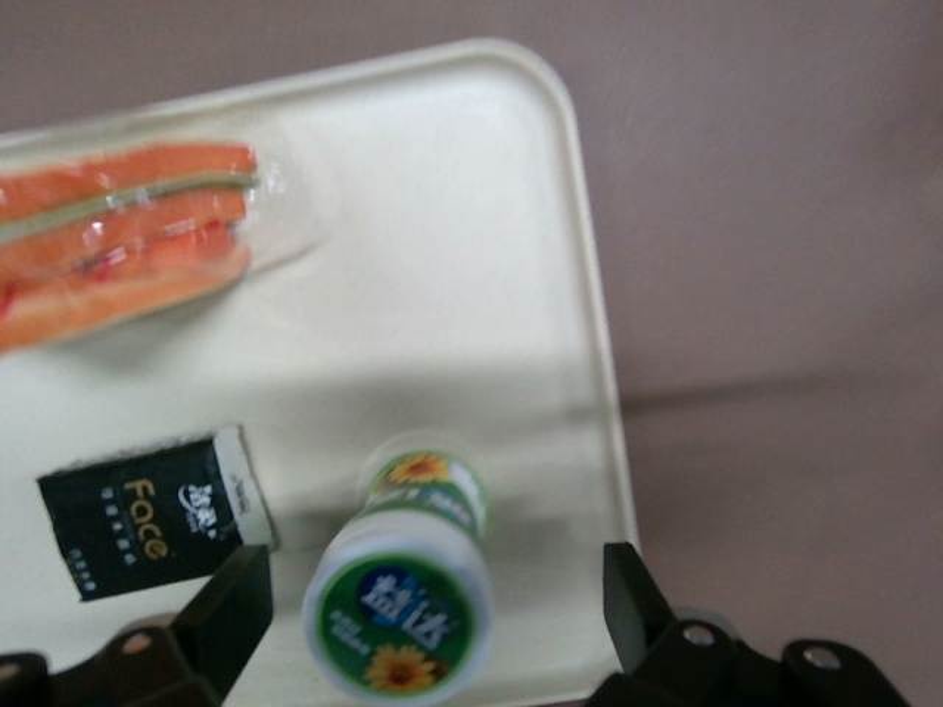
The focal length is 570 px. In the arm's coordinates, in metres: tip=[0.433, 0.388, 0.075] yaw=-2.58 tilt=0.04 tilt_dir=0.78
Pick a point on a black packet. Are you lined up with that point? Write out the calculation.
Black packet: pixel (156, 508)
Where the gripper would land: (444, 540)
Gap right in the picture ≈ -0.113 m
Gap up in the picture ≈ -0.011 m (as if seen from straight overhead; perspective puts the point's pixel above the landing spot)
Picture right, in the arm's axes = (cos(yaw), sin(yaw)) = (cos(-2.58), sin(-2.58)) = (-0.846, -0.533)
Picture up, in the arm's axes = (-sin(yaw), cos(yaw)) = (0.533, -0.846)
Move = gap right × picture right + gap up × picture up = -0.113 × (-0.846, -0.533) + (-0.011) × (0.533, -0.846) = (0.090, 0.070) m
Goal = tip + move = (0.433, 0.388) + (0.090, 0.070) = (0.523, 0.458) m
Distance to move = √(0.090² + 0.070²) = 0.114 m
Lined up (within 0.02 m)? 0.114 ≥ 0.02, so no
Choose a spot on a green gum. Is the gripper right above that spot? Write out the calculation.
Green gum: pixel (401, 582)
Where the gripper would land: (444, 540)
Gap right in the picture ≈ -0.012 m
Gap up in the picture ≈ -0.010 m
Picture right, in the arm's axes = (cos(yaw), sin(yaw)) = (cos(-2.58), sin(-2.58)) = (-0.846, -0.533)
Picture up, in the arm's axes = (-sin(yaw), cos(yaw)) = (0.533, -0.846)
Move = gap right × picture right + gap up × picture up = -0.012 × (-0.846, -0.533) + (-0.010) × (0.533, -0.846) = (0.005, 0.015) m
Goal = tip + move = (0.433, 0.388) + (0.005, 0.015) = (0.438, 0.403) m
Distance to move = √(0.005² + 0.015²) = 0.016 m
Lined up (within 0.02 m)? 0.016 < 0.02, so yes
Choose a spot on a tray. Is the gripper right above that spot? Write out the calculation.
Tray: pixel (503, 308)
Where the gripper would land: (444, 540)
Gap right in the picture ≈ 0.017 m
Gap up in the picture ≈ 0.060 m
Picture right, in the arm's axes = (cos(yaw), sin(yaw)) = (cos(-2.58), sin(-2.58)) = (-0.846, -0.533)
Picture up, in the arm's axes = (-sin(yaw), cos(yaw)) = (0.533, -0.846)
Move = gap right × picture right + gap up × picture up = 0.017 × (-0.846, -0.533) + 0.060 × (0.533, -0.846) = (0.018, -0.060) m
Goal = tip + move = (0.433, 0.388) + (0.018, -0.060) = (0.451, 0.328) m
Distance to move = √(0.018² + (-0.060)²) = 0.063 m
Lined up (within 0.02 m)? 0.063 ≥ 0.02, so no
